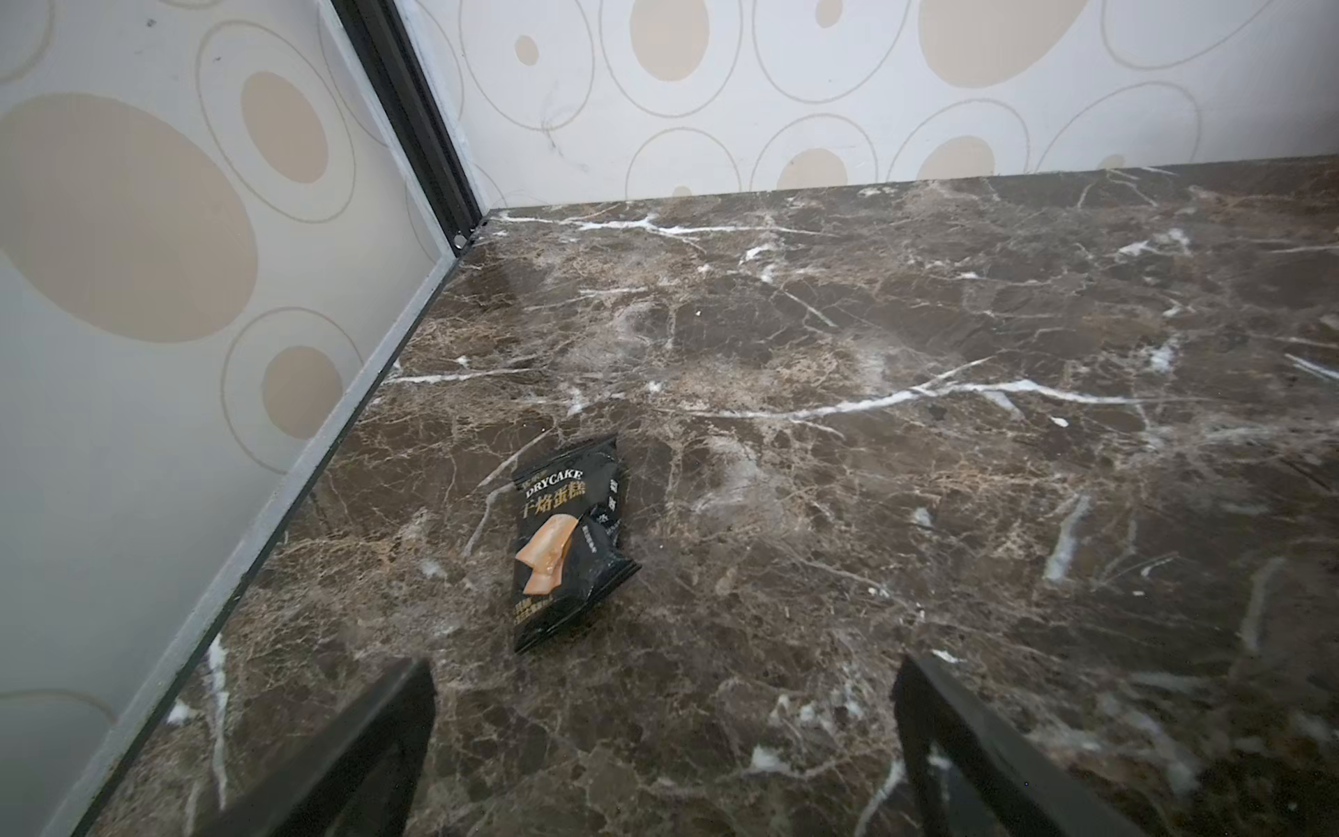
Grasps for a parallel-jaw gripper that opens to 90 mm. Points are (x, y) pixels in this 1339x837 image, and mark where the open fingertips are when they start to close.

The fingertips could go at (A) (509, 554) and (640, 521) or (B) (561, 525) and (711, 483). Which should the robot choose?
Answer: A

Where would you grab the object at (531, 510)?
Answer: [[499, 548], [651, 503]]

